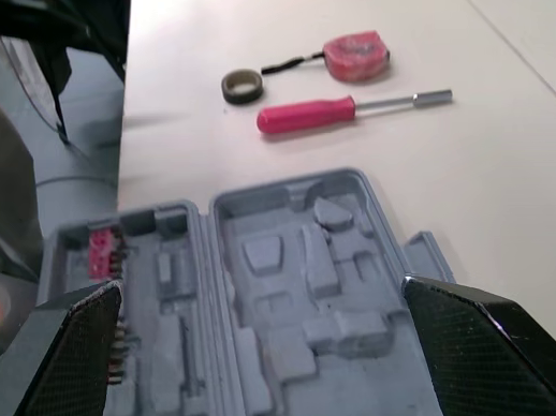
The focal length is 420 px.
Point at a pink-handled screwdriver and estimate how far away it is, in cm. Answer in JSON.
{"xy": [306, 115], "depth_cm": 37.2}
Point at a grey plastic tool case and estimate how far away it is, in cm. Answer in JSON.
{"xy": [275, 343], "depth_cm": 26.0}
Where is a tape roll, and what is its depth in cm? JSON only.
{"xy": [242, 85], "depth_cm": 43.1}
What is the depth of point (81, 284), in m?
0.309
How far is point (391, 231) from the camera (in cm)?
28.7
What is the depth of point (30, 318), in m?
0.072
